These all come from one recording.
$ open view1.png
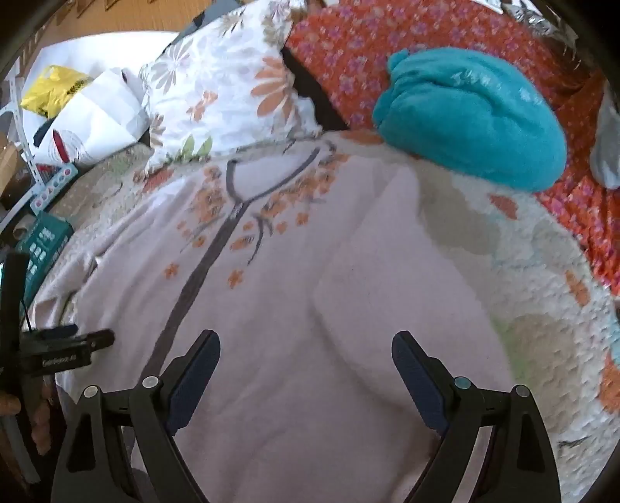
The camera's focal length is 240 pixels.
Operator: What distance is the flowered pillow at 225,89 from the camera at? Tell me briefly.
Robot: Somewhere near 371 mm.
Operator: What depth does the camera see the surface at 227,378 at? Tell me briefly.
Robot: Depth: 159 mm.
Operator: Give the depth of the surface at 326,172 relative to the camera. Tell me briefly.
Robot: It's 333 mm away.
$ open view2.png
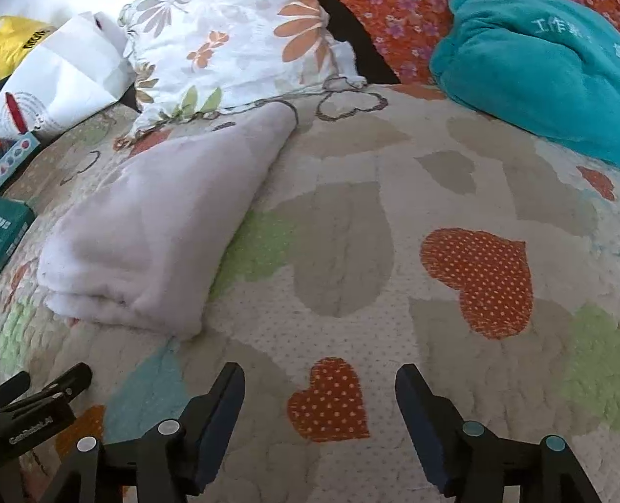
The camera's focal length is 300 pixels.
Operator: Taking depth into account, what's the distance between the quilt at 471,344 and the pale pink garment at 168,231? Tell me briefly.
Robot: I'd say 189 mm.
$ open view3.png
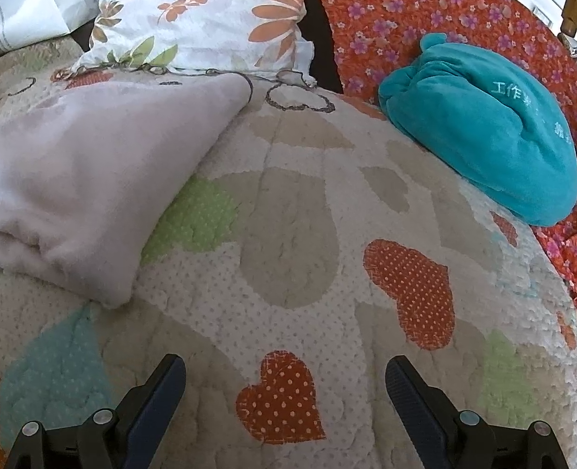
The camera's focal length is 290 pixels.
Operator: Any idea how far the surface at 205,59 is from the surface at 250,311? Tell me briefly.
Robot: Just about 418 mm.
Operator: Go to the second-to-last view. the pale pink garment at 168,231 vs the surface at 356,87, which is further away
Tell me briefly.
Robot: That would be the surface at 356,87.
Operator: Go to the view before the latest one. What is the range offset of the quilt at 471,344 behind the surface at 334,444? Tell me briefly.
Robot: Around 25 mm, I think.
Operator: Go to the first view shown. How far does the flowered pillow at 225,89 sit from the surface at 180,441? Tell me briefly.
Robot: That's roughly 561 mm.
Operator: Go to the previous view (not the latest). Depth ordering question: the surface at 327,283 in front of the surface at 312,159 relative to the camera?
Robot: Yes.
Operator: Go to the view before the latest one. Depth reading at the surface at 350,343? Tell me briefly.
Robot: 156 mm, roughly.
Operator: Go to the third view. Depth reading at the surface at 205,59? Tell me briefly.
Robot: It's 383 mm away.
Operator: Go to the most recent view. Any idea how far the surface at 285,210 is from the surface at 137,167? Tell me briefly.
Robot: About 108 mm.
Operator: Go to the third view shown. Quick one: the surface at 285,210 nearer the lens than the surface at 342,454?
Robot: No.
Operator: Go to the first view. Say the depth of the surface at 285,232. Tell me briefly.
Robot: Close to 258 mm.
